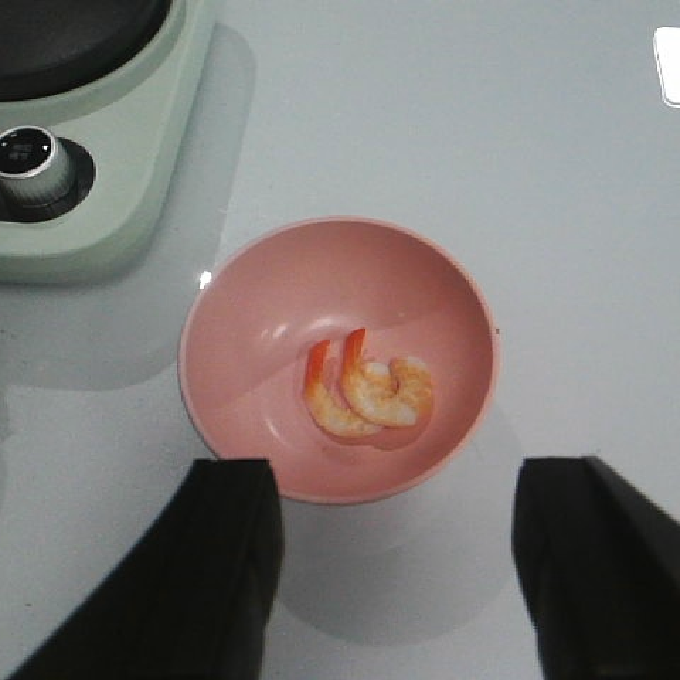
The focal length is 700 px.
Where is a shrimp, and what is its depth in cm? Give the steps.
Location: (339, 421)
Edges: (307, 357), (355, 437)
Span in the image = sqrt((355 - 307)^2 + (437 - 357)^2) = 93 px
Actual span ≈ 4.8 cm
Depth = focal length * actual span / span in the image = 700 * 4.8 / 93 = 36.1 cm
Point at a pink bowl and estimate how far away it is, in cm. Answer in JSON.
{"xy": [318, 279], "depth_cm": 34.8}
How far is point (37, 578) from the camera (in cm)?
30.9
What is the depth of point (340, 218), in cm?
33.3
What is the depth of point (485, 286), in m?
0.38
